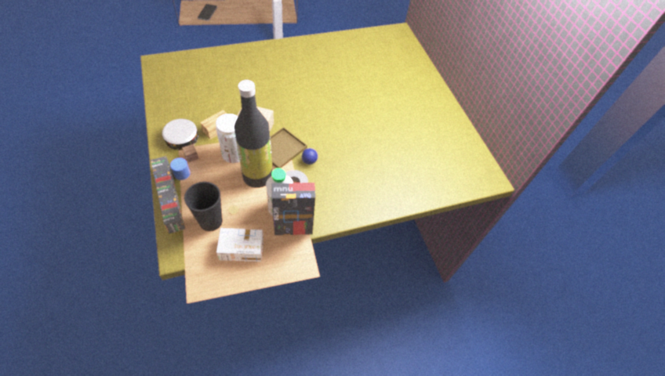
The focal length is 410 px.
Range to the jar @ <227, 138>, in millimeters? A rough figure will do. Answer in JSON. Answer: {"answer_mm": 979}
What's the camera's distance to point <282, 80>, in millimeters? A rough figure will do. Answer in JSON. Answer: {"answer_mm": 1254}
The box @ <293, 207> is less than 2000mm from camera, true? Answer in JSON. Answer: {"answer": true}
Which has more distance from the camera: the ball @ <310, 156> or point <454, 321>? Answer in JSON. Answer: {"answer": "point <454, 321>"}
